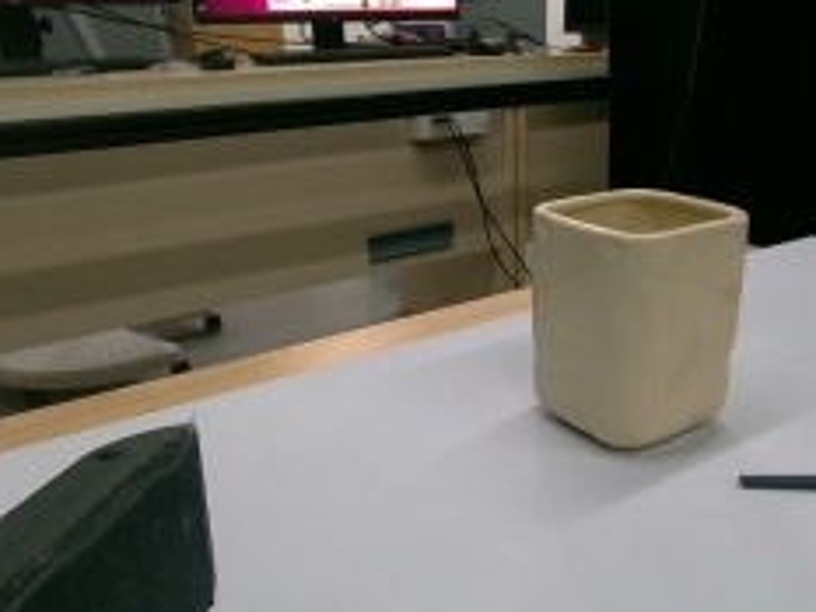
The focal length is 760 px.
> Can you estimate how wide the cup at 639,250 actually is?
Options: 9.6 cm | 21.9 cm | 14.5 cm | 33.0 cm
9.6 cm
